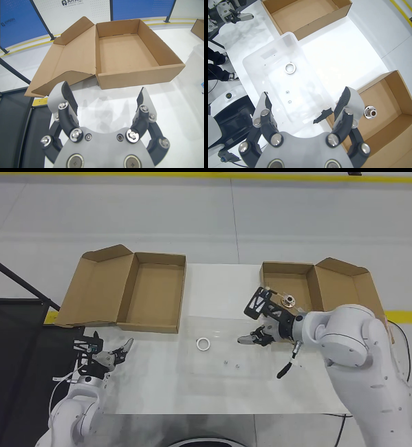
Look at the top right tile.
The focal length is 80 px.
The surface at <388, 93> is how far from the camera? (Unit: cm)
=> 31 centimetres.
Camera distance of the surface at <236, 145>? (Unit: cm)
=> 54 centimetres.
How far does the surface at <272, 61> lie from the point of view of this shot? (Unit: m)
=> 0.35 metres.
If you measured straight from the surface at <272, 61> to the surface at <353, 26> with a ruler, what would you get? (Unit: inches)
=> 17 inches.
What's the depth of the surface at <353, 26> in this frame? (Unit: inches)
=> 14 inches.
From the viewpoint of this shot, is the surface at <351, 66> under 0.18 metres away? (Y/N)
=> N.
